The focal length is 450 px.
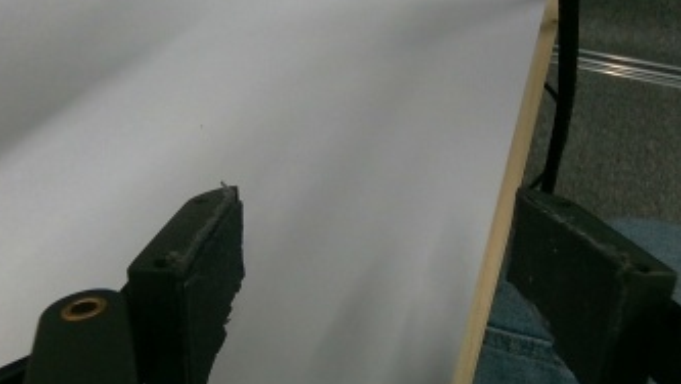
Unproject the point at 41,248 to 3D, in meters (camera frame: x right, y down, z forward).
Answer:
(-0.110, 0.021, 0.162)

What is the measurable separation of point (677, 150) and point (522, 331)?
100.5cm

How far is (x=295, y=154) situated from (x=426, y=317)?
84 mm

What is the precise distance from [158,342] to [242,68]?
0.172m

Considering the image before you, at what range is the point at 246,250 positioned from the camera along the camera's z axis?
0.156 meters

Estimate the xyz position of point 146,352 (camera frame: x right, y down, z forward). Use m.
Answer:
(-0.032, 0.026, 0.072)

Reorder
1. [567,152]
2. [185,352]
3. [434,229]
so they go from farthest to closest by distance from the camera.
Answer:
[567,152] > [434,229] > [185,352]

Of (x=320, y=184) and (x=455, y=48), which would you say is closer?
(x=320, y=184)

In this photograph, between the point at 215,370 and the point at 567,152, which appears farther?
the point at 567,152

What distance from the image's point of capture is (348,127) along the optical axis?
19.0 centimetres

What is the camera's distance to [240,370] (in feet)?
0.431

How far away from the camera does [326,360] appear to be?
0.132 m

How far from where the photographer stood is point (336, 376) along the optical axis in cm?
12.9

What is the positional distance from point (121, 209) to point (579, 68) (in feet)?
4.139

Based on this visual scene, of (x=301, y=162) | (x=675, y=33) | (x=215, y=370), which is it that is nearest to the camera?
(x=215, y=370)

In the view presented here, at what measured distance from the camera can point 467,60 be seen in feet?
0.699

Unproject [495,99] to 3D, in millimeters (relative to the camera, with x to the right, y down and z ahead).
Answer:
(68, -41, 196)

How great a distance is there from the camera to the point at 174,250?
0.246 ft

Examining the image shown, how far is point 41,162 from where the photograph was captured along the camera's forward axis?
0.619 ft

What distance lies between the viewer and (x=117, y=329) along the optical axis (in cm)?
6.3

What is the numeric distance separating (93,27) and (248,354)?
8.57 inches

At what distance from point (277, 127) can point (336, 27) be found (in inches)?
3.06

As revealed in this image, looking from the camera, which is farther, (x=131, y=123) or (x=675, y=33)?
(x=675, y=33)
